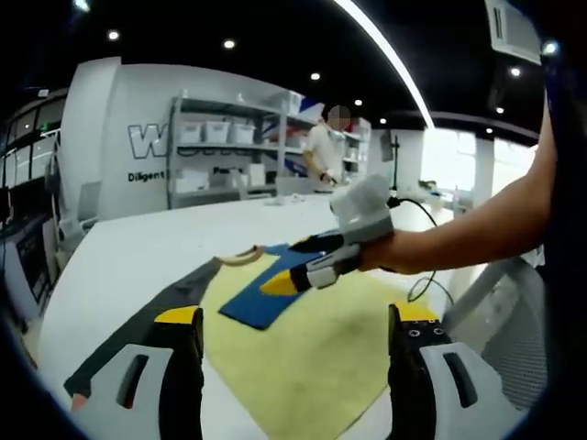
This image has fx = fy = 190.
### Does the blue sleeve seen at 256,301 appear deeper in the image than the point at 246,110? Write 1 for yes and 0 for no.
0

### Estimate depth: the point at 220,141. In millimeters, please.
2018 millimeters

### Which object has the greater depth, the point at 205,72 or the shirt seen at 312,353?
the point at 205,72

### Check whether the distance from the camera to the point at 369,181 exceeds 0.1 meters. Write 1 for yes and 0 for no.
1

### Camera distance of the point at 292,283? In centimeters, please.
22.6 centimeters

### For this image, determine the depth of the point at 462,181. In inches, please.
150.9 inches

